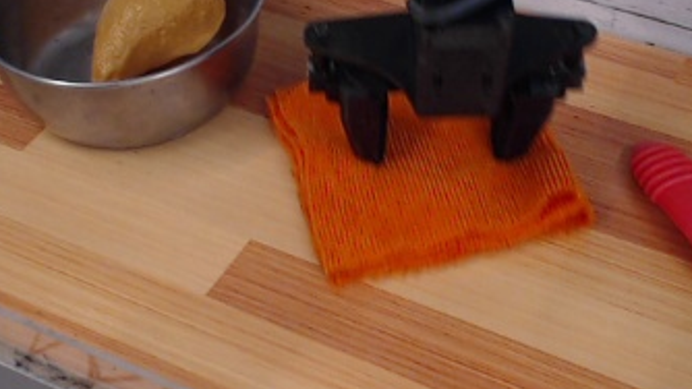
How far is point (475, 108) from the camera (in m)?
0.419
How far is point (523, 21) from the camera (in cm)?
44.7
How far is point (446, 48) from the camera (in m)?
0.396
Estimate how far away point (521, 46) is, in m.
0.439
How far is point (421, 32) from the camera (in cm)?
39.2
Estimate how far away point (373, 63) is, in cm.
43.3
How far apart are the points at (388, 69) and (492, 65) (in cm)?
4.5
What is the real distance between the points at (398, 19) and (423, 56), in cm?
5.1
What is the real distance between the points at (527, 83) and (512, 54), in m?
0.021
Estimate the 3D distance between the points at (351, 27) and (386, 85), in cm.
2.5
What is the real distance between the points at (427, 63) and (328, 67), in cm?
5.9
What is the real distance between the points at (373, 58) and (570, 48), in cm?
6.9
